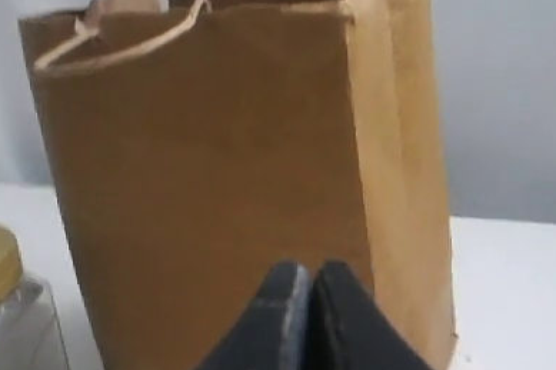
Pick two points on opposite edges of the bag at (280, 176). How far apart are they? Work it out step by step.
Real size ≈ 24.1 cm
Edge pixels: (60, 206), (443, 154)
Size in pixels = √((443 − 60)² + (206 − 154)²) = 387 px
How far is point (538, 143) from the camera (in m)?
0.77
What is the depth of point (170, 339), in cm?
43.0
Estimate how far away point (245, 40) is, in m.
0.33
